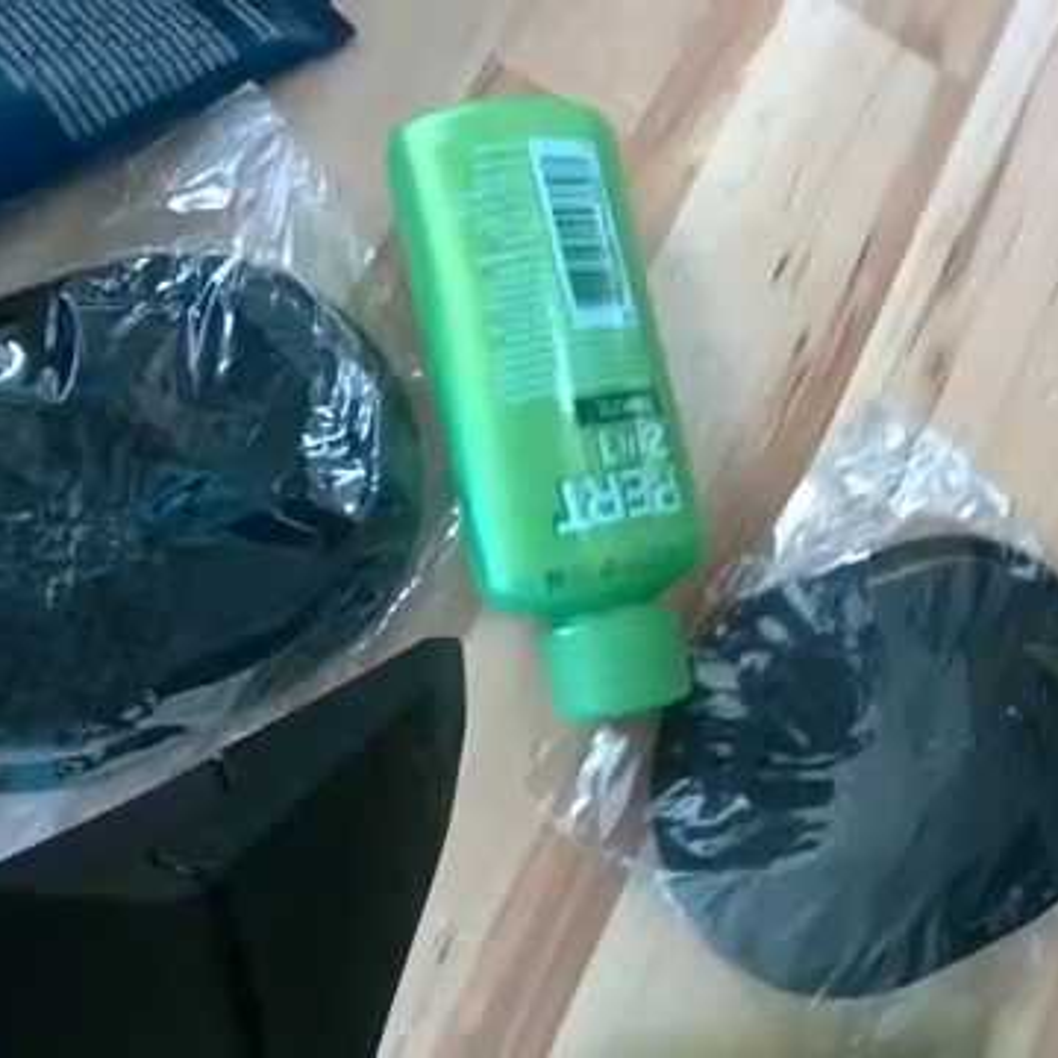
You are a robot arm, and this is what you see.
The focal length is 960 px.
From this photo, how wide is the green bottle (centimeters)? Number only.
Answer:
3.6
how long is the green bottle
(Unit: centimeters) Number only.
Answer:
9.8
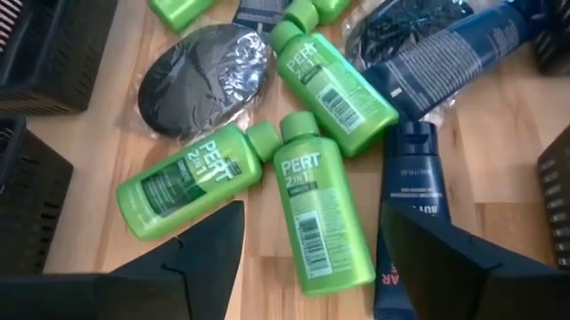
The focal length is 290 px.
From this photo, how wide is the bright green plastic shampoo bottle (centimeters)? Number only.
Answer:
3.7
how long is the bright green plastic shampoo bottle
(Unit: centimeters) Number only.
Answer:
8.5
